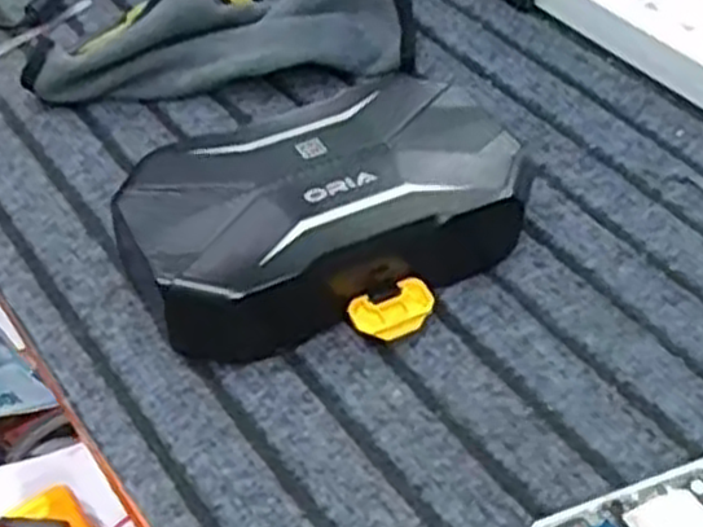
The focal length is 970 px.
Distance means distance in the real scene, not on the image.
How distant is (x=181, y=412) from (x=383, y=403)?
86 millimetres

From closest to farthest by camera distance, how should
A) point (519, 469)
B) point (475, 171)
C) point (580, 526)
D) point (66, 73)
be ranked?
point (580, 526) < point (519, 469) < point (475, 171) < point (66, 73)

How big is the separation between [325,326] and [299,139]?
0.298 ft

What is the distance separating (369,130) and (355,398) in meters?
0.132

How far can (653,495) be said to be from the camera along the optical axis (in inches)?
14.13

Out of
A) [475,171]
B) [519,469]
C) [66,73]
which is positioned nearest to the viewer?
[519,469]

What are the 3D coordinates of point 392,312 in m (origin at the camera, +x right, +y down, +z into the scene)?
(0.018, 0.022, 0.428)

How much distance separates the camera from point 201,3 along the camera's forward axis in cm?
56.3

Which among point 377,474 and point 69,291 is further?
point 69,291

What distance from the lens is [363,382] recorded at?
16.54 inches

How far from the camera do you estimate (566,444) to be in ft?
1.307

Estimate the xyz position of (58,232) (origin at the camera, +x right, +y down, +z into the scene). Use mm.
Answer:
(-147, -16, 484)

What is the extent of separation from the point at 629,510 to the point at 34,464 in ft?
1.024

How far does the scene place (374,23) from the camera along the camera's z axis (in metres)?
0.588

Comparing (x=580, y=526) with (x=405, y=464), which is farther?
(x=405, y=464)

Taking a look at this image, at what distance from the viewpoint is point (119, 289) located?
18.05 inches

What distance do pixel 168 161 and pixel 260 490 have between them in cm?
16.1

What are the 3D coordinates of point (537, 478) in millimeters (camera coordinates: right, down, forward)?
(74, 85, 385)

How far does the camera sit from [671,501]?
0.354 m

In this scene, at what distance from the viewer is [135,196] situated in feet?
1.437

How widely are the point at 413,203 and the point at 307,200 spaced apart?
4.7cm

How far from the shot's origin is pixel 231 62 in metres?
0.542

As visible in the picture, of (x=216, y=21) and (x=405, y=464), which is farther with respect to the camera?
(x=216, y=21)
